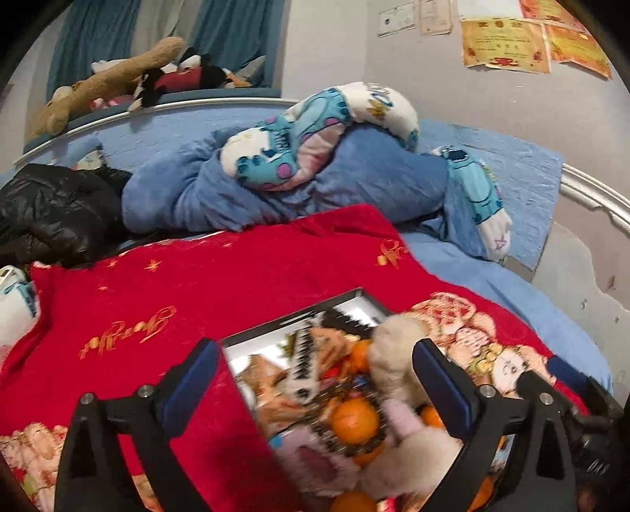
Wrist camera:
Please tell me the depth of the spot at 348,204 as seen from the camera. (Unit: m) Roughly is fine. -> About 0.56 m.
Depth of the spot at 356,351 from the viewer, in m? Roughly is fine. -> About 0.25 m.
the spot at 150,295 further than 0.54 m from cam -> No.
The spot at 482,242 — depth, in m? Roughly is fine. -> About 0.52 m.
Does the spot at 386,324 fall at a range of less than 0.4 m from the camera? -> Yes.
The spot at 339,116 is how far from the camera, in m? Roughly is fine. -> About 0.49 m.
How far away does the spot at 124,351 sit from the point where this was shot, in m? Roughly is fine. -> About 0.25 m.
